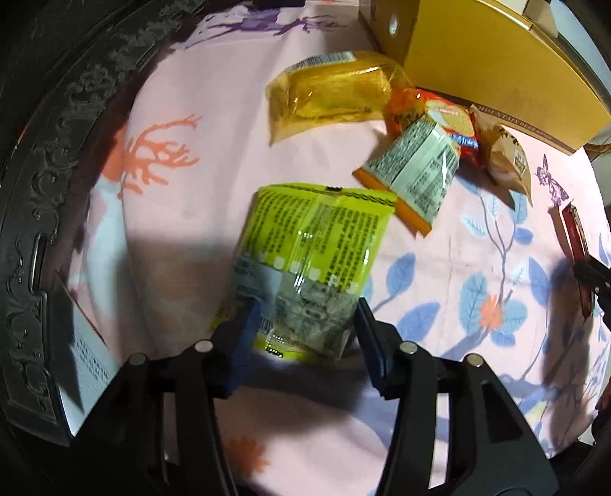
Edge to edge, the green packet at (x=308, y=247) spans 0.07 meters.
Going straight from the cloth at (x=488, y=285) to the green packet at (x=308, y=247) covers 0.13 meters.
